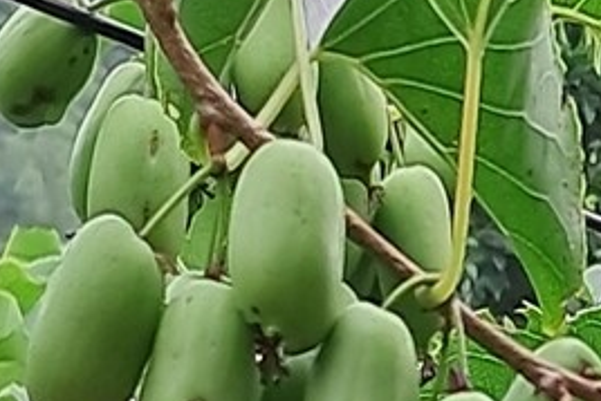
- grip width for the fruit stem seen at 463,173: 0.3 centimeters.
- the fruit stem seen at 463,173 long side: 3.6 centimeters.
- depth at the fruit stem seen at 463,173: 44.3 centimeters.
